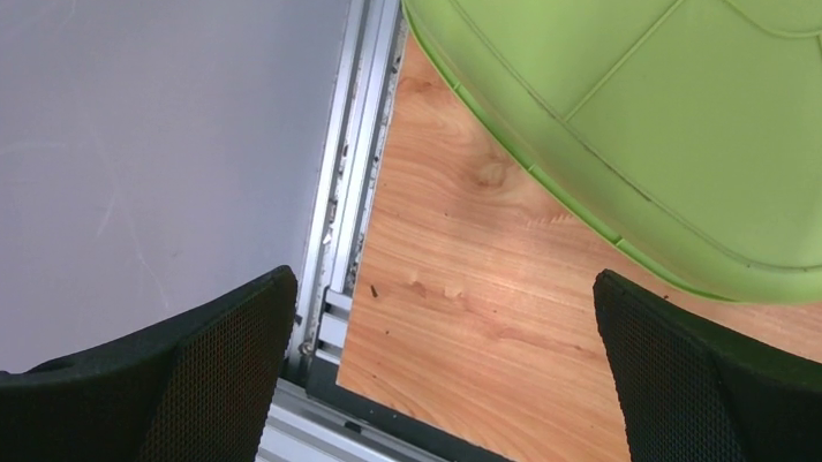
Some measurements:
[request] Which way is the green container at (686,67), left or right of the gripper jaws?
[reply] right
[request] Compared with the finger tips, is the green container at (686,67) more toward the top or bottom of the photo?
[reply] top
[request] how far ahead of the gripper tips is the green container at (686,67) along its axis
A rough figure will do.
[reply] 7 centimetres
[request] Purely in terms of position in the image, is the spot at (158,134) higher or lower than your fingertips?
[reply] higher
